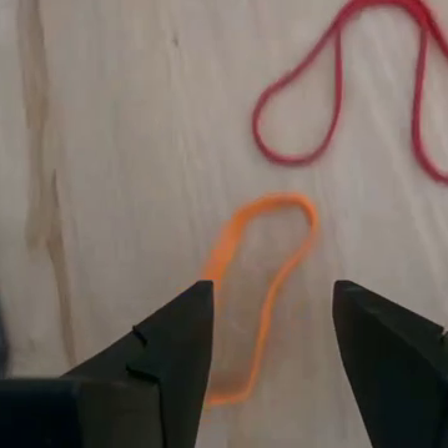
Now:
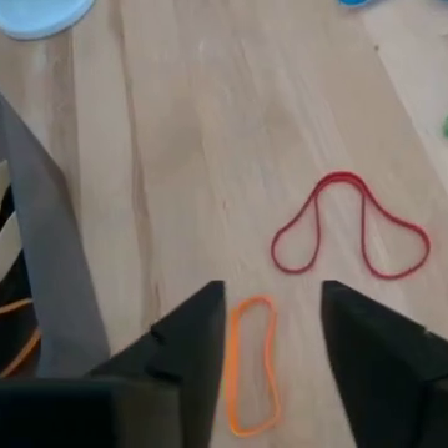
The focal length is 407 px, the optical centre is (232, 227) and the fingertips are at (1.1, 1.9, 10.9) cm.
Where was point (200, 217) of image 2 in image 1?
[133, 60]
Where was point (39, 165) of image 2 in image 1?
out of view
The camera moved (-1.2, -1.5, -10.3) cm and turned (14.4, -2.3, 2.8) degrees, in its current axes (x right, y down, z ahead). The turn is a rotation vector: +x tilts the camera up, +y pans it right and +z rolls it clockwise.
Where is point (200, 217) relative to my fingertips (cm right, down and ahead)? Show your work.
Same point in image 1: (133, 60)
Lens distortion: small
With the camera's turn undone = (133, 60) rotated by (-14.4, 2.3, -2.8) degrees = (151, 176)
Shift in x = 151 − 200 = -49 px
Pixels from centre = 151 − 232 = -81 px
Depth = (focal length × move right − pixels from centre × move ahead) ÷ shift = (407 × (-1.2) − (-81) × (-10.3)) ÷ (-49) = (-488.4 − 834.3) ÷ (-49) = -1322.7 ÷ (-49) = 27.0 cm
Right of the camera = (x − centre x) × depth ÷ focal length = (200 − 232) × 27.0 ÷ 407 = -2.1 cm
Down from the camera = (y − centre y) × depth ÷ focal length = (217 − 227) × 27.0 ÷ 407 = -0.7 cm
Offset = (right, down, depth) − fingertips = (-2.1, -0.7, 27.0) − (1.1, 1.9, 10.9) = (-3.2, -2.6, 16.1) cm
Between the fingers? no
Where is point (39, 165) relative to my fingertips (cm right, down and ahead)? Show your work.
Same point in image 1: out of view, so can't triangulate
Depth ≈ 25.3 cm
Right of the camera = (x − centre x) × depth ÷ focal length = (39 − 232) × 25.3 ÷ 407 = -12.0 cm
Down from the camera = (y − centre y) × depth ÷ focal length = (165 − 227) × 25.3 ÷ 407 = -3.9 cm
Offset = (right, down, depth) − fingertips = (-12.0, -3.9, 25.3) − (1.1, 1.9, 10.9) = (-13.1, -5.8, 14.4) cm
Between the fingers? no
